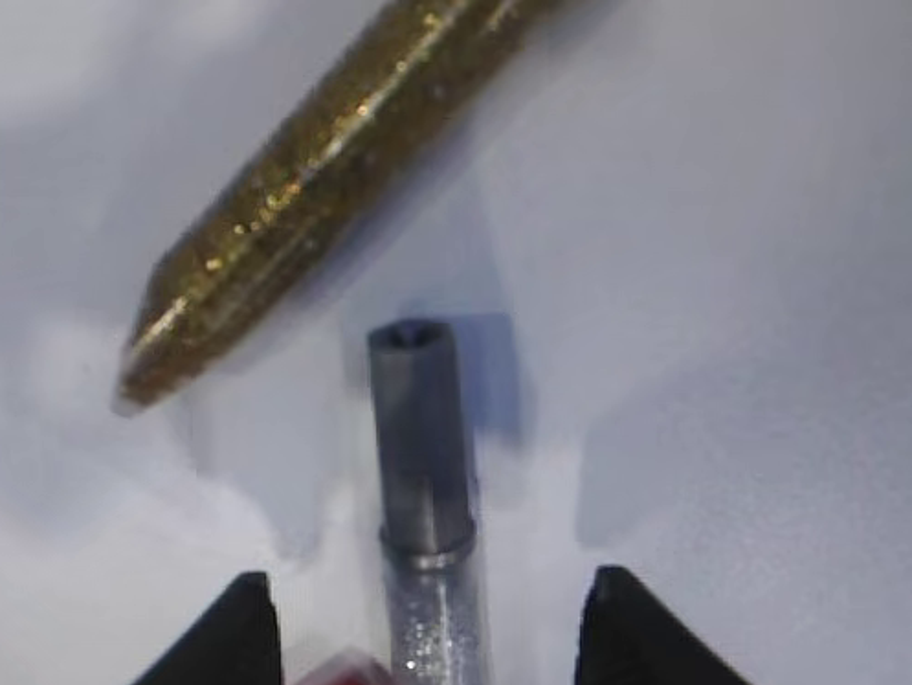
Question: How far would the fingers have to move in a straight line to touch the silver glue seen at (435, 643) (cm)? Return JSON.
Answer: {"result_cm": 1.3}

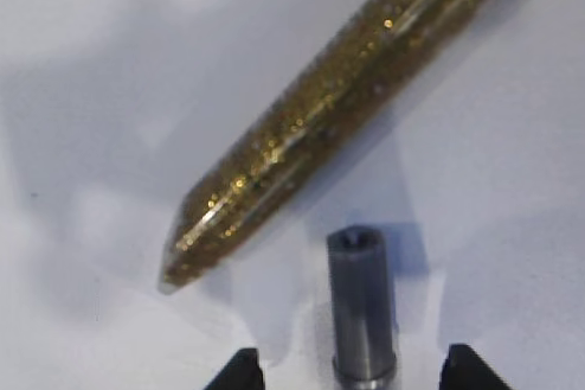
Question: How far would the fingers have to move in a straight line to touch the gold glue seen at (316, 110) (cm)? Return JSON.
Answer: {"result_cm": 5.4}

